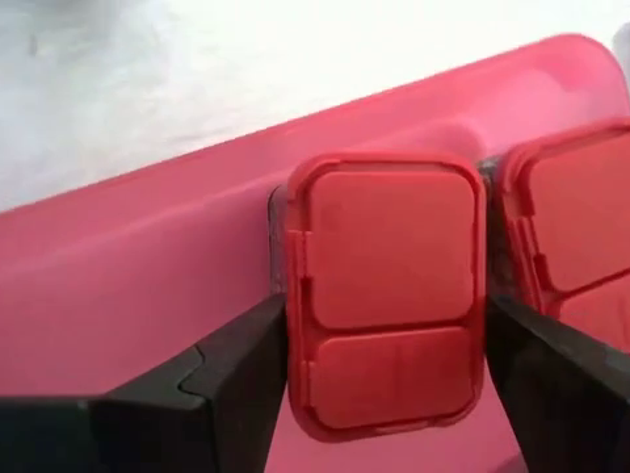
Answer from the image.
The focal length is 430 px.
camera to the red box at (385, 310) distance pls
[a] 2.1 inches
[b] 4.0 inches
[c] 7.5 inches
[b]
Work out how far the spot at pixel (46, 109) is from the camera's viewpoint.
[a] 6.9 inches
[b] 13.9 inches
[a]
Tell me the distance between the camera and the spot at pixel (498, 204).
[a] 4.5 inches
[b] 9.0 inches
[a]
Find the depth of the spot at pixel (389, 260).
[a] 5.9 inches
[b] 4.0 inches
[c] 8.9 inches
[b]
